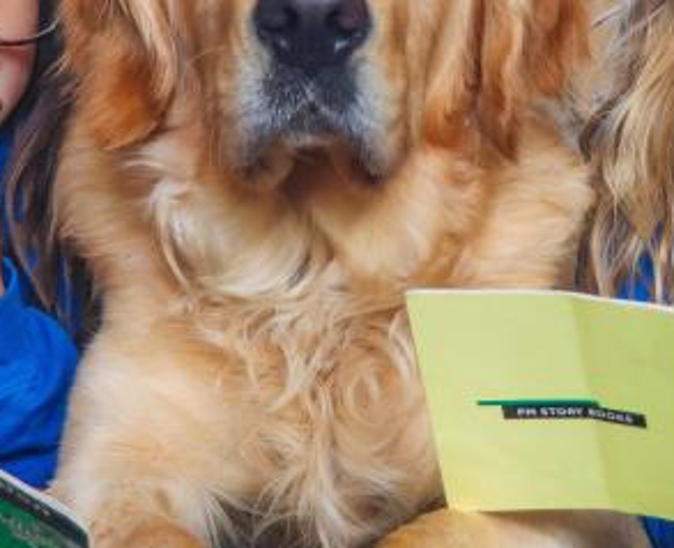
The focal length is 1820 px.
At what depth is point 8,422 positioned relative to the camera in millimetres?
1888

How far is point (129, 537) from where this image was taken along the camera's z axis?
62.8 inches

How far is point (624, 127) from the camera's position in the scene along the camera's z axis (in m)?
1.79

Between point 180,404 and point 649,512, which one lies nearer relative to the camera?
point 649,512

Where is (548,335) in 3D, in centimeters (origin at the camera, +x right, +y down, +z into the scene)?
(17, 5, 145)

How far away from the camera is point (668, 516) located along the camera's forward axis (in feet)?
4.77

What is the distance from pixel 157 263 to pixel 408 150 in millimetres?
294

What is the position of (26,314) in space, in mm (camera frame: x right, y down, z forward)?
(-320, 41, 1917)

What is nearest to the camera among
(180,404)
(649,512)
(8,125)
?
(649,512)

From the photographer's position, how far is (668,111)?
68.5 inches

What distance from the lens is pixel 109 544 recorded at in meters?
1.60

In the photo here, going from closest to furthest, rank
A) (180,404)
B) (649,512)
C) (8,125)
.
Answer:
(649,512) → (180,404) → (8,125)

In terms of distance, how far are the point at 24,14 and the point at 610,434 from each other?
0.91 meters

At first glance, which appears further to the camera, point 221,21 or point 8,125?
point 8,125

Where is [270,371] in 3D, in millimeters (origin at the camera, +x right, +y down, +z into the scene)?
(-65, 95, 1799)

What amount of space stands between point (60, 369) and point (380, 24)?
556mm

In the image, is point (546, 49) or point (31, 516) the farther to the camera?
point (546, 49)

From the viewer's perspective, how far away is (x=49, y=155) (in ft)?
6.85

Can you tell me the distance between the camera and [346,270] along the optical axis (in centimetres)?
182

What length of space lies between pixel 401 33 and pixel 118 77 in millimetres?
344

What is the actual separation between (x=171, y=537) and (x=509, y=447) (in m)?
0.30

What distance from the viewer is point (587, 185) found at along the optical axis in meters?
1.85

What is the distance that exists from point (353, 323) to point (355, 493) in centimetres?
17
